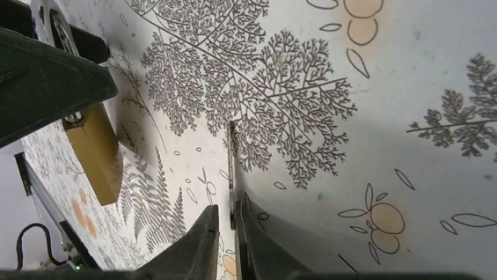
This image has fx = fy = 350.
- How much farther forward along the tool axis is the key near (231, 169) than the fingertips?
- 1.4 cm.
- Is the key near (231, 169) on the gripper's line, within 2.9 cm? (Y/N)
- Y.
